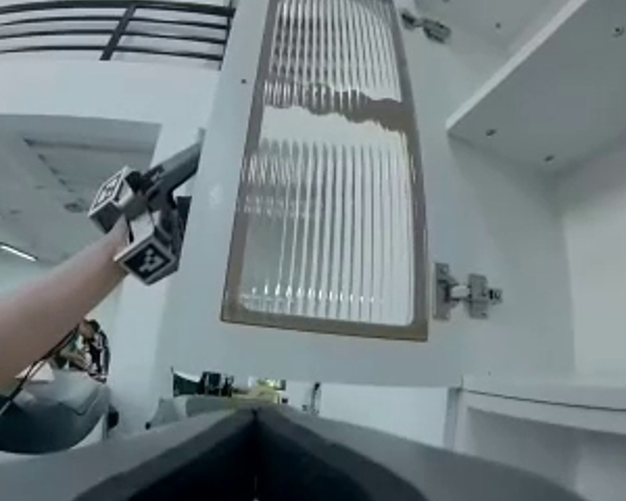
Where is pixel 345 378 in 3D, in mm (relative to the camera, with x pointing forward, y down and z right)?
(283, 119, 32)

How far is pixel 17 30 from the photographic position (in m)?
1.599

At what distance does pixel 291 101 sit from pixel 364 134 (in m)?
0.094

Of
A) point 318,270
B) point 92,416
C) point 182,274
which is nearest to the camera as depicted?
point 182,274

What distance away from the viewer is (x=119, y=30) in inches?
68.89

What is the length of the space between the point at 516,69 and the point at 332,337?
13.05 inches

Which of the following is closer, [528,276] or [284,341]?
[284,341]

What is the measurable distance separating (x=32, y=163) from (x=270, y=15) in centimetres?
289.1

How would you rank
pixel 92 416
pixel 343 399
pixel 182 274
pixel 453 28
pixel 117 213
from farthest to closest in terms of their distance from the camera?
1. pixel 343 399
2. pixel 92 416
3. pixel 453 28
4. pixel 117 213
5. pixel 182 274

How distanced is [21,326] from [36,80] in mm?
2057

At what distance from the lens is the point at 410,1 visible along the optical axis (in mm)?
485

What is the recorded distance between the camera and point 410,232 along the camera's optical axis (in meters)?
0.343

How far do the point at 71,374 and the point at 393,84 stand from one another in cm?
114.1

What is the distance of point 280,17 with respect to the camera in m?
0.393

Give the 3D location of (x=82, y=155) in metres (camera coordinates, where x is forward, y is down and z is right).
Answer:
(2.165, -0.830, -1.911)

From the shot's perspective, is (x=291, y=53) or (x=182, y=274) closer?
(x=182, y=274)

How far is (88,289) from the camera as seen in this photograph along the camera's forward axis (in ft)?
1.055

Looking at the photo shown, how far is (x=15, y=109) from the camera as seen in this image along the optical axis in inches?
50.15

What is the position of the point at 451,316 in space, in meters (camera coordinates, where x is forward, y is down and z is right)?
(0.329, 0.069, 0.149)

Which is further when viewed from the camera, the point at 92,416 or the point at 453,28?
the point at 92,416

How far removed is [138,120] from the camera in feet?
4.782

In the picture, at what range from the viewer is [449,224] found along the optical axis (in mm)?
360

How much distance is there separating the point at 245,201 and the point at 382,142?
0.182 metres
